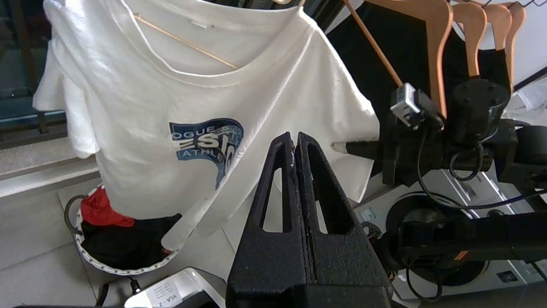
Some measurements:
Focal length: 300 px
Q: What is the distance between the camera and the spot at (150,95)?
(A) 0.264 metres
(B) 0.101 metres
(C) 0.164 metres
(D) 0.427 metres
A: D
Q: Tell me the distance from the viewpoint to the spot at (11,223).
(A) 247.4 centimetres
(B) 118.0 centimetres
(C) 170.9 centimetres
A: B
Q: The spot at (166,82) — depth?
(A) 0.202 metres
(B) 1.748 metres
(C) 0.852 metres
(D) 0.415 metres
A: D
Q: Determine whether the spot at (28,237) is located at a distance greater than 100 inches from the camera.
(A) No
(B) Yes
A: A
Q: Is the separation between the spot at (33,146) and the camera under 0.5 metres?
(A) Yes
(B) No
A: B
